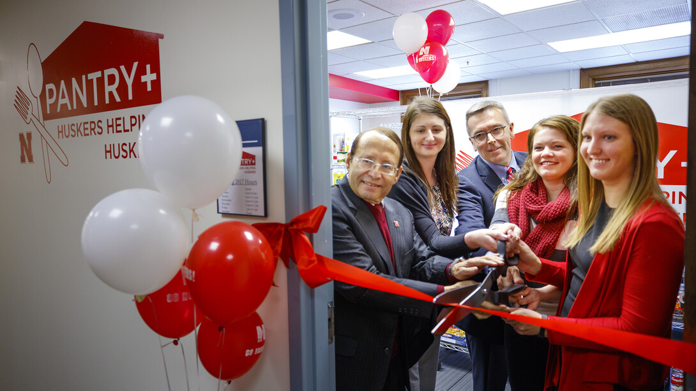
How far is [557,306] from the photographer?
1383 millimetres

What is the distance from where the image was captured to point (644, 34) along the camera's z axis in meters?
5.98

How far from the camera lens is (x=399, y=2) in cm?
470

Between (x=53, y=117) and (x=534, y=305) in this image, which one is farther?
(x=53, y=117)

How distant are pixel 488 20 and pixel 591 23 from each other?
1354 millimetres

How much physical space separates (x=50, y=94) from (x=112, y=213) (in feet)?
5.10

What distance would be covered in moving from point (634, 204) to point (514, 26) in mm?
5212

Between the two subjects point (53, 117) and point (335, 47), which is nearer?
point (53, 117)

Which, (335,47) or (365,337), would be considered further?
(335,47)

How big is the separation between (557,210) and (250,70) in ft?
3.60

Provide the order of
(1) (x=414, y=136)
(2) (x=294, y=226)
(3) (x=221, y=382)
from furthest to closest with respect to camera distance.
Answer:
(1) (x=414, y=136) → (3) (x=221, y=382) → (2) (x=294, y=226)

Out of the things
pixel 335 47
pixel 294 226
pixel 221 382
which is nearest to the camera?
pixel 294 226

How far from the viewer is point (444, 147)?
6.52 ft

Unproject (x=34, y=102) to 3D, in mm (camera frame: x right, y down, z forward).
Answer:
(-1711, -508, 2365)

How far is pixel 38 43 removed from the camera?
2.31m

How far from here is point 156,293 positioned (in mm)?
1414

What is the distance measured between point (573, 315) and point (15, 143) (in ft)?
9.94

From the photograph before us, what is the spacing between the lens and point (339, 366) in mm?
1555

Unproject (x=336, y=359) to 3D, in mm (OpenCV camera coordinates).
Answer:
(-43, 592, 1565)

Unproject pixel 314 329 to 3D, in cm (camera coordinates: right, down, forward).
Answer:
(-11, 43, 139)

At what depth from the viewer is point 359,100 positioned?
35.1ft

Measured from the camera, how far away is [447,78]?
16.5 ft

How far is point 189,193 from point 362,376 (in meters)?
0.87
